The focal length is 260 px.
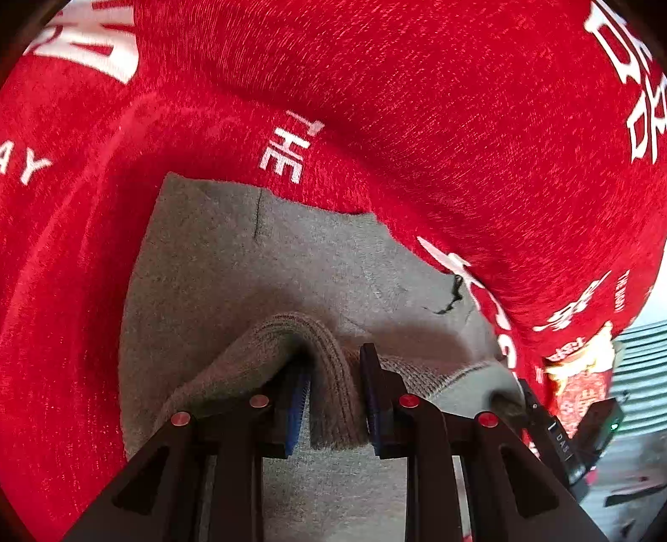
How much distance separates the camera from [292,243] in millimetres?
147

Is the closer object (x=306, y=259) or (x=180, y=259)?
(x=180, y=259)

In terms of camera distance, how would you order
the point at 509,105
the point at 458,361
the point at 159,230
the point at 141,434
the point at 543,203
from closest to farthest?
the point at 141,434, the point at 159,230, the point at 509,105, the point at 543,203, the point at 458,361

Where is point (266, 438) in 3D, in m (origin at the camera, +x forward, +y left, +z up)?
(0.063, 0.020, -0.048)

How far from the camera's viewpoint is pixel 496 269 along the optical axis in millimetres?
274

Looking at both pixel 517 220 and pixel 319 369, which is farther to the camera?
pixel 517 220

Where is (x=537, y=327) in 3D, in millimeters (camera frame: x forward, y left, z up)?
(397, -413, -107)

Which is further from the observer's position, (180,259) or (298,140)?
(298,140)

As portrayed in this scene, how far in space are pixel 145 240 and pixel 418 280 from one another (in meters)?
0.21

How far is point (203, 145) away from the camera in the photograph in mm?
149

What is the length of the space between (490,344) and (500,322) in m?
0.14

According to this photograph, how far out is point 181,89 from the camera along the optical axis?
0.15 metres

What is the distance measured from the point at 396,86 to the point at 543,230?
0.669 ft

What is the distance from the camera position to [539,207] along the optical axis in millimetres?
180

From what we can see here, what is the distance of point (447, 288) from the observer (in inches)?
10.09

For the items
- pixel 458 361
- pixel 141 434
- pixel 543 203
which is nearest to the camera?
pixel 141 434

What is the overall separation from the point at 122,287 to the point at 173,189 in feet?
0.17

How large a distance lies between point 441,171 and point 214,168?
0.528 ft

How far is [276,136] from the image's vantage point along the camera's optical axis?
7.56 inches

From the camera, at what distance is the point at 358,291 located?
0.17m

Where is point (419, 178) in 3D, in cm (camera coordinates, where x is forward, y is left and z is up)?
(19.2, -6.9, 7.5)

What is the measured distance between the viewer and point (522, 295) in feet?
0.99

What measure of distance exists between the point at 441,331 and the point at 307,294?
14.6 centimetres
